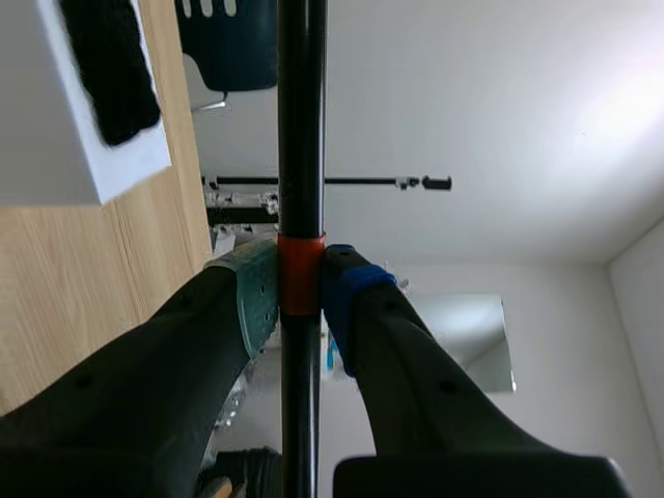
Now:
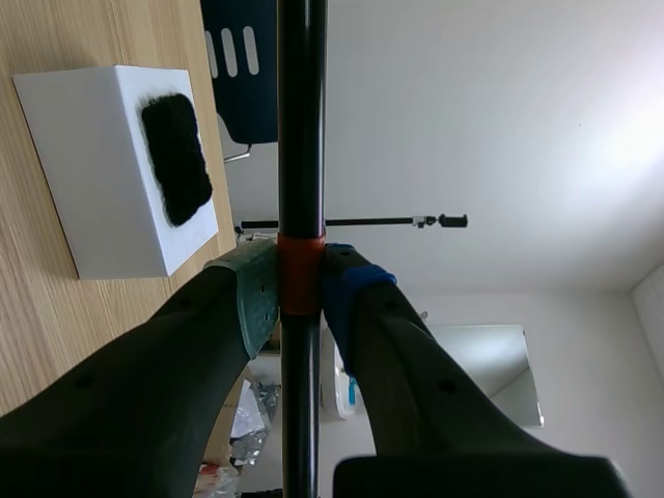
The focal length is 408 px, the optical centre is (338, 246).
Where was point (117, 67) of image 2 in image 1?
out of view
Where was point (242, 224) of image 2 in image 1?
[217, 180]
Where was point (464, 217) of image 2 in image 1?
[448, 180]
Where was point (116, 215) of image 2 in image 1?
[34, 127]
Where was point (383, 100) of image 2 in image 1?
[370, 55]
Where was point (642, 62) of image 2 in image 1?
[641, 25]
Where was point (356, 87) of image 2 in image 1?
[342, 39]
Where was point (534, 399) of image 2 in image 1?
[508, 368]
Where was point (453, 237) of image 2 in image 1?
[436, 200]
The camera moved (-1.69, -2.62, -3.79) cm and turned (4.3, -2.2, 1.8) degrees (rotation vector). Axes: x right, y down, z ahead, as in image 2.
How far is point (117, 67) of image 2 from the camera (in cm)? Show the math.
Same point in image 1: out of view, so can't triangulate
Depth by eye: about 26.2 cm
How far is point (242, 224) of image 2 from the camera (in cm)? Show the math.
Same point in image 1: (217, 180)
Lens distortion: small
Corrected for the turn = (217, 180) rotated by (-4.3, 2.2, -1.8) degrees = (233, 215)
Shift in x = 233 - 242 = -9 px, too small to triangulate
Depth by eye: about 122.9 cm
